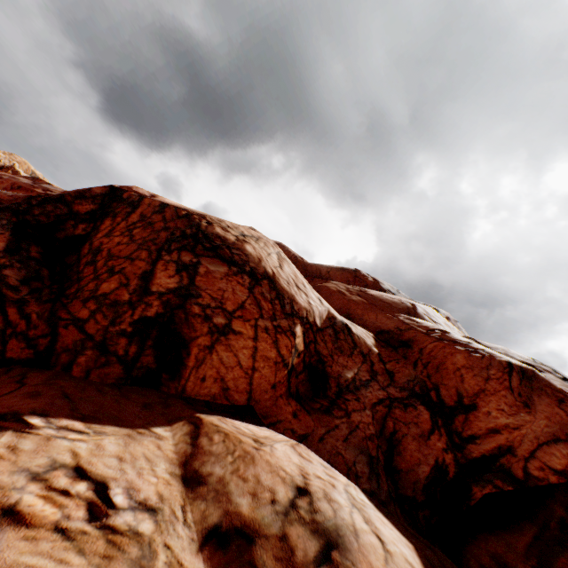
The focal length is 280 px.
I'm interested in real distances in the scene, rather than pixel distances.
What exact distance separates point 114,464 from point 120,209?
798 centimetres

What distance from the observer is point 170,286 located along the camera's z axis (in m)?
8.02

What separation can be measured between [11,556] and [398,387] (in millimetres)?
11649

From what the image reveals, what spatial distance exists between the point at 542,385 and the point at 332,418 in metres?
9.06

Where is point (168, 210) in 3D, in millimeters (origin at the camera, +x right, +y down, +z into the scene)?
(-3744, -2367, 9180)

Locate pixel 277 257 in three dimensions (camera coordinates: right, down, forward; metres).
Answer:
(-0.27, -1.07, 11.61)

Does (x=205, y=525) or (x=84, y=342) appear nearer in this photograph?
(x=205, y=525)

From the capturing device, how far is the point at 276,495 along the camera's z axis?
502cm

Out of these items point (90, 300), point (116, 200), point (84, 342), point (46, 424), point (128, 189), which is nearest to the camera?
point (46, 424)

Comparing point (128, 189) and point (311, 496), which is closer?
point (311, 496)

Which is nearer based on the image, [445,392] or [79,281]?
[79,281]

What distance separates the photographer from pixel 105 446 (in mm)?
5031

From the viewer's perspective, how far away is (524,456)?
32.9 ft

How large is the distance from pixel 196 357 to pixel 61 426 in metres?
3.35

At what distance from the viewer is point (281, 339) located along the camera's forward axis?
29.7 ft

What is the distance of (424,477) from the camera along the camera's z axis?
986cm

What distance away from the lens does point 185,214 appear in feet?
30.7

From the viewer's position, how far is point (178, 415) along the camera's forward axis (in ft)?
22.1

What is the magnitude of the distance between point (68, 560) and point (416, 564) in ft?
18.0

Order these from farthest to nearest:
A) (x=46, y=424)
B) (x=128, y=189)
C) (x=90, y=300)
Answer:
1. (x=128, y=189)
2. (x=90, y=300)
3. (x=46, y=424)

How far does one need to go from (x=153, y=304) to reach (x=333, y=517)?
628 centimetres

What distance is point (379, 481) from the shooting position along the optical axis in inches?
353

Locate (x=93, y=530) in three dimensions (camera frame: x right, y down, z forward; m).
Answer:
(-2.42, 3.13, 3.61)
